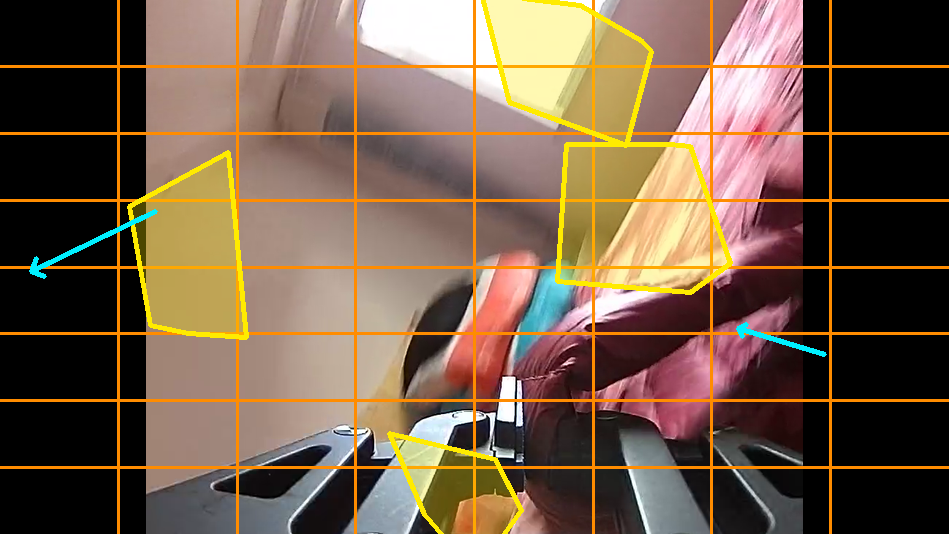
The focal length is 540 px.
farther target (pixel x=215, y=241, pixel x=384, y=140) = pixel x=384, y=140
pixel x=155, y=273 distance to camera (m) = 2.0
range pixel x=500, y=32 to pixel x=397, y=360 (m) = 1.7
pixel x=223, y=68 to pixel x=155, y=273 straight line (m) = 1.1
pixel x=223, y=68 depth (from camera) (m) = 2.3
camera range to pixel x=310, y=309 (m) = 2.2
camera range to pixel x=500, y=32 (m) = 2.5
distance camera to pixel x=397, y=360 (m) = 2.2
